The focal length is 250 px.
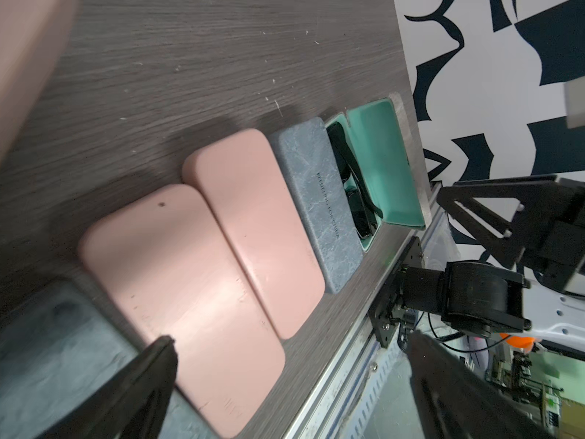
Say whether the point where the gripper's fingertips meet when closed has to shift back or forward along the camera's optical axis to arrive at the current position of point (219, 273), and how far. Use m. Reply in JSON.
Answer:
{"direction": "forward", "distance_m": 0.067}

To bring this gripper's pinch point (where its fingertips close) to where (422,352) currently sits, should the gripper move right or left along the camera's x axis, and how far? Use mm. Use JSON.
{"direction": "right", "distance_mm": 47}

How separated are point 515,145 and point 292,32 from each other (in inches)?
19.79

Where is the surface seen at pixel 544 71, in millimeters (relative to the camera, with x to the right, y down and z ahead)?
(438, -241, 426)

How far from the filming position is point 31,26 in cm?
6.9

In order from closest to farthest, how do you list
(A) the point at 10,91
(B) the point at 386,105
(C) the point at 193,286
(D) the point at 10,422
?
(A) the point at 10,91, (D) the point at 10,422, (C) the point at 193,286, (B) the point at 386,105

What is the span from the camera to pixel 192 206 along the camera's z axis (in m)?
0.15

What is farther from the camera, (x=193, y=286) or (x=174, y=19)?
(x=174, y=19)

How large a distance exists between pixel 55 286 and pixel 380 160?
285 mm

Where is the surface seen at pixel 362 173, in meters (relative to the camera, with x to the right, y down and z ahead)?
(0.085, -0.052, 0.298)

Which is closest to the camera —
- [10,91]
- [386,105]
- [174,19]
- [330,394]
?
[10,91]

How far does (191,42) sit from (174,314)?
0.602ft

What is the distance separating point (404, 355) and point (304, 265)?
330 mm

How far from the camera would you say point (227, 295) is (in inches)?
6.59

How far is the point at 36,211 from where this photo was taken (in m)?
0.12

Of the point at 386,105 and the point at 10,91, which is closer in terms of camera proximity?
the point at 10,91

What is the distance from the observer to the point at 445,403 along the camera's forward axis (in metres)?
0.08

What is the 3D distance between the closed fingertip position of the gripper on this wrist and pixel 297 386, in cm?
19.8

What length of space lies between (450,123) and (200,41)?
55.6 cm

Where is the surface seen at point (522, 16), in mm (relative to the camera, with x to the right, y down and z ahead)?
(390, -324, 412)

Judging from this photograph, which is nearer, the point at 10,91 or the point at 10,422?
the point at 10,91

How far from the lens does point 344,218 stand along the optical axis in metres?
0.26

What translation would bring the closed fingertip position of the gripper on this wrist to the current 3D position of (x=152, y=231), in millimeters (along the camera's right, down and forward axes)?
(-77, -42, 39)

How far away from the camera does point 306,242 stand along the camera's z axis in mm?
224

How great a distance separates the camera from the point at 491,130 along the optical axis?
1.657ft

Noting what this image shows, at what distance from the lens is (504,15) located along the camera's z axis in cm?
42.4

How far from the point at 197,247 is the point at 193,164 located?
0.166 feet
